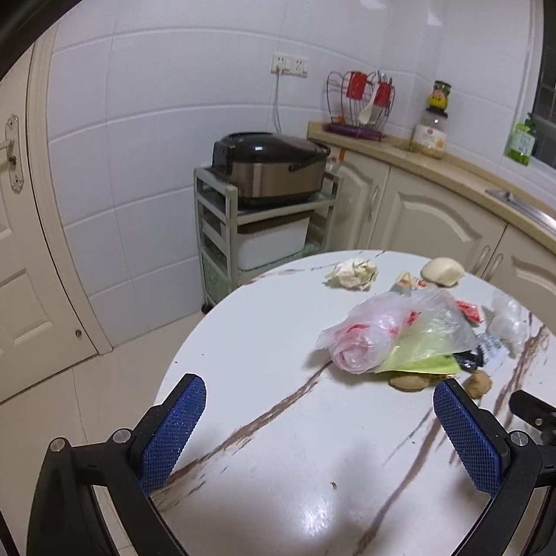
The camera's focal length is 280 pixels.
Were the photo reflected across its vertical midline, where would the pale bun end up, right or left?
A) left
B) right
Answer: A)
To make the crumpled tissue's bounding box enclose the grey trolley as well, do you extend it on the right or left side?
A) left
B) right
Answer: A)
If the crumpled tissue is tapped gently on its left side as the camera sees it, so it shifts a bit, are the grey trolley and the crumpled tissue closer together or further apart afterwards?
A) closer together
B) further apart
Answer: B)
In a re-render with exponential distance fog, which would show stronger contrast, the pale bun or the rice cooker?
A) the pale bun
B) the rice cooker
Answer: A)
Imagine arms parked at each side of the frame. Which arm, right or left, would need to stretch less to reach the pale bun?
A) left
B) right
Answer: B)
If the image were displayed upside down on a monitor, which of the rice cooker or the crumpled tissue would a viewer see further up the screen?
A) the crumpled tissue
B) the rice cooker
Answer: A)
